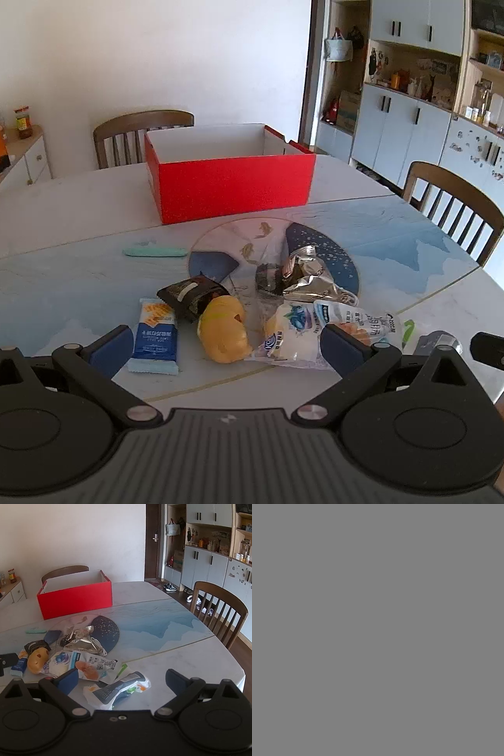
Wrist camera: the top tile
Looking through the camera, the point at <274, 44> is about 1.133 m away.
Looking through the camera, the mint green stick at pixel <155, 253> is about 0.399 m away.
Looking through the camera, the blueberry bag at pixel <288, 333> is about 0.258 m away.
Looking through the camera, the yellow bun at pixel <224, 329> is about 0.253 m away.
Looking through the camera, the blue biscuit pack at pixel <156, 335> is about 0.274 m away.
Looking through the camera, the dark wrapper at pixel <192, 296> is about 0.297 m away.
